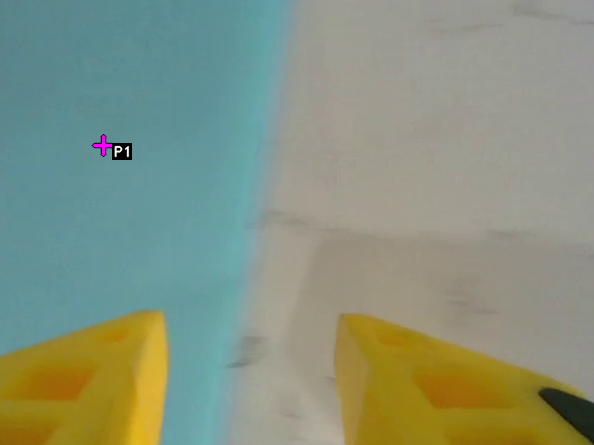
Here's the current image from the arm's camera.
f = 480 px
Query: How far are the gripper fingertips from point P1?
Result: Around 7.6 cm.
